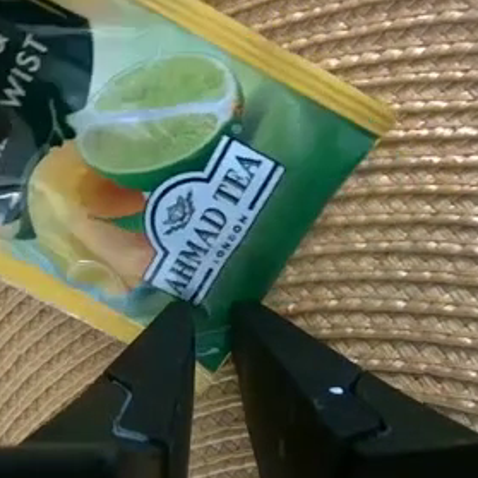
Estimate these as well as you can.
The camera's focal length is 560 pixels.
Taking its longest dimension, the white logo at (x=215, y=216) measures about 2.9 centimetres.
Width-wise, the white logo at (x=215, y=216) comes in at 1.7 centimetres.
The yellow-and-green tea sachet at (x=141, y=120) and the white logo at (x=215, y=216) sit about 2.0 centimetres from each other.
